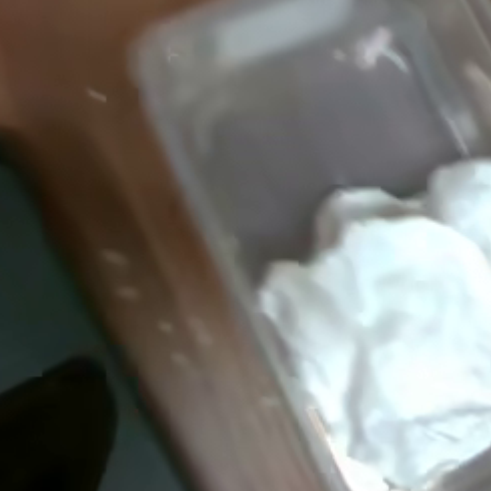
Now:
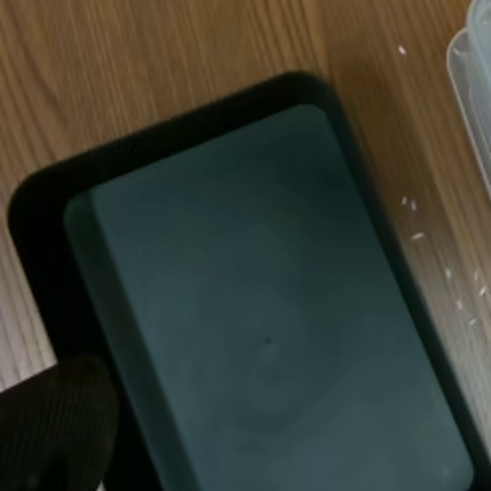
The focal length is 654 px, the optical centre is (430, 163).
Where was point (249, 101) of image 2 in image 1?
out of view
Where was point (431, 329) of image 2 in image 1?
[150, 390]
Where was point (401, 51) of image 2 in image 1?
[99, 97]
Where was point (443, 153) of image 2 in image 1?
[152, 202]
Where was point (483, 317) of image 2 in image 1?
[209, 368]
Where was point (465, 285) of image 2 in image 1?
[187, 337]
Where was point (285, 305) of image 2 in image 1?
out of view
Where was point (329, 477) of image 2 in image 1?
out of view
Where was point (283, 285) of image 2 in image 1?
out of view
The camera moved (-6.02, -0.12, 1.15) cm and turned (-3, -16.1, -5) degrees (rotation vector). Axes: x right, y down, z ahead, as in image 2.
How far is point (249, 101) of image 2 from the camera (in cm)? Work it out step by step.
In image 1: out of view, so can't triangulate
Estimated depth: about 39.3 cm
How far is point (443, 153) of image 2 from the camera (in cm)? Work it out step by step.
In image 1: (152, 202)
Lens distortion: small
With the camera's turn undone = (152, 202) rotated by (3, 16.1, 5) degrees = (350, 151)
Shift in x = 350 - 443 = -93 px
Pixels from centre = 350 - 430 = -80 px
Depth = (focal length * move right - pixels from centre * move ahead) / shift = (654 * (-6.02) - (-80) * 1.15) / (-93) = (-3937.08 - (-92)) / (-93) = -3845.08 / (-93) = 41.3 cm
